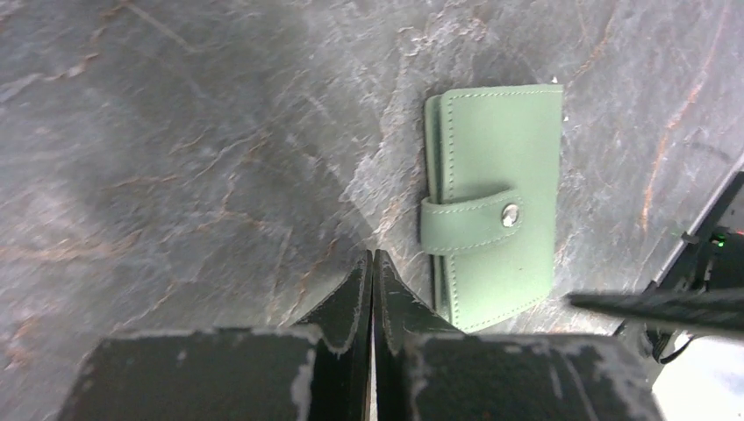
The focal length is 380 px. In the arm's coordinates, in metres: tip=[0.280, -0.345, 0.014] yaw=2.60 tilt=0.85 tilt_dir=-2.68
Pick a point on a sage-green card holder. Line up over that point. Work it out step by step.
Sage-green card holder: pixel (491, 124)
Spot straight below the gripper: (367, 255)
Gap right in the picture ≈ 0.047 m
Gap up in the picture ≈ 0.052 m
Picture right, in the arm's axes = (cos(yaw), sin(yaw)) = (cos(2.60), sin(2.60)) = (-0.857, 0.516)
Picture up, in the arm's axes = (-sin(yaw), cos(yaw)) = (-0.516, -0.857)
Move = gap right × picture right + gap up × picture up = 0.047 × (-0.857, 0.516) + 0.052 × (-0.516, -0.857) = (-0.067, -0.020) m
Goal = tip + move = (0.280, -0.345) + (-0.067, -0.020) = (0.213, -0.365) m
Length of the move = √((-0.067)² + (-0.020)²) = 0.070 m
Already lined up (within 0.02 m)? 0.070 ≥ 0.02, so no
